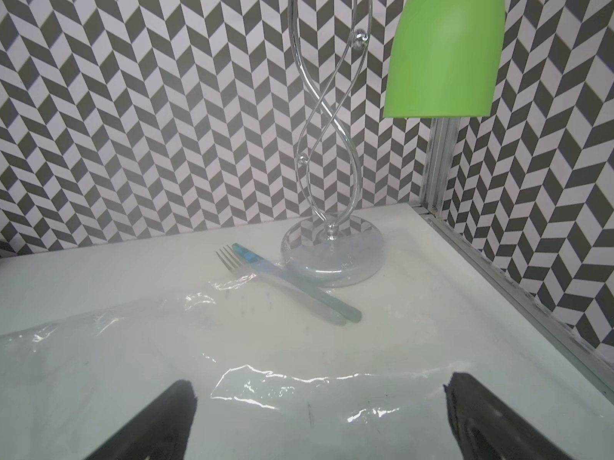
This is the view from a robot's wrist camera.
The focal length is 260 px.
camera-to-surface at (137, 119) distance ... 0.369 m
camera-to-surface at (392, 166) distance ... 0.490 m
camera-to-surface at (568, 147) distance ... 0.308 m
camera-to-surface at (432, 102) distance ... 0.201 m
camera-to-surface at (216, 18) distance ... 0.339 m
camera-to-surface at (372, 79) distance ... 0.416 m
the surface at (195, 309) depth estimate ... 0.291 m
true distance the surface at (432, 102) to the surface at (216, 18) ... 0.309 m
